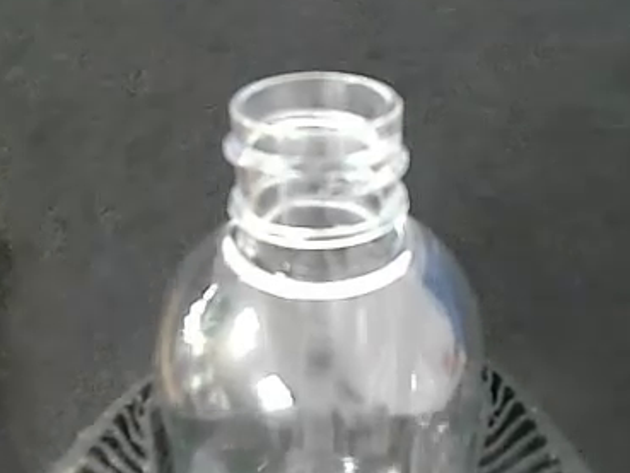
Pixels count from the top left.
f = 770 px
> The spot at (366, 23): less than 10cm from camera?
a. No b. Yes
a. No
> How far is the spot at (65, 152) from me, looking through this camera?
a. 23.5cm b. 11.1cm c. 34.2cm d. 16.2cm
a. 23.5cm
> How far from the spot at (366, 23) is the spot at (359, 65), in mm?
14mm
